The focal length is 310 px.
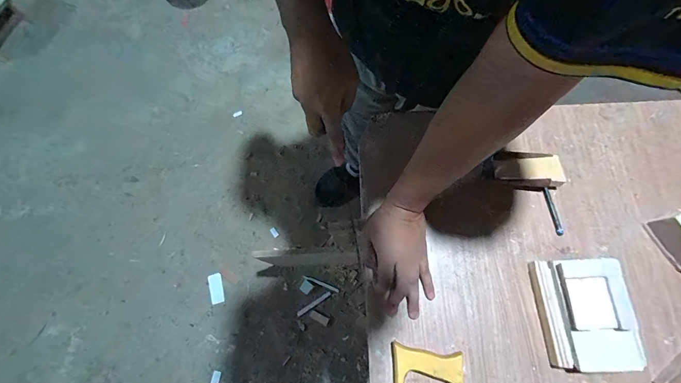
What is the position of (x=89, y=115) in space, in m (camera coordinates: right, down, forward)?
(-1.185, -0.356, 1.470)

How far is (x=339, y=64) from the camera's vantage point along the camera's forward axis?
40.4 cm

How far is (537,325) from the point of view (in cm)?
45.4

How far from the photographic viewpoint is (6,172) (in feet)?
4.455

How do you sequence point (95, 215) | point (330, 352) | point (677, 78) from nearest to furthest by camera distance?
point (677, 78) → point (330, 352) → point (95, 215)

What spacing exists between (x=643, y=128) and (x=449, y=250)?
40.1cm

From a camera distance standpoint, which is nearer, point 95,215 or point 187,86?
point 95,215

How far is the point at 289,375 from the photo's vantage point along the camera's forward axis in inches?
43.35

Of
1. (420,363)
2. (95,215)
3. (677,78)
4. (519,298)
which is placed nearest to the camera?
(677,78)

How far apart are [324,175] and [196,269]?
2.055 ft

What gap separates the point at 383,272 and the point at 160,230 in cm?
115.0

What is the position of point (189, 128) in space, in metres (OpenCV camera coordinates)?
(-0.676, -0.280, 1.398)

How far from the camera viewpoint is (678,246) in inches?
17.99

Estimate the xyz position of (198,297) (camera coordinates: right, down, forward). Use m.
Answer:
(-0.541, 0.405, 1.187)

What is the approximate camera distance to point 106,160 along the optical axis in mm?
1372

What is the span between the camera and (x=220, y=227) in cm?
128.0

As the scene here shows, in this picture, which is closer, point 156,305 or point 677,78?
point 677,78

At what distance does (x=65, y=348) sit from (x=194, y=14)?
5.159 feet

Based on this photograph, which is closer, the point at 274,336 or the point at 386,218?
the point at 386,218

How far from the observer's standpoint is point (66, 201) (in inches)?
52.54

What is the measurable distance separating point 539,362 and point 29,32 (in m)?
2.501

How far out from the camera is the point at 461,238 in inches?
19.77

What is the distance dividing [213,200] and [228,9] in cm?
101.9
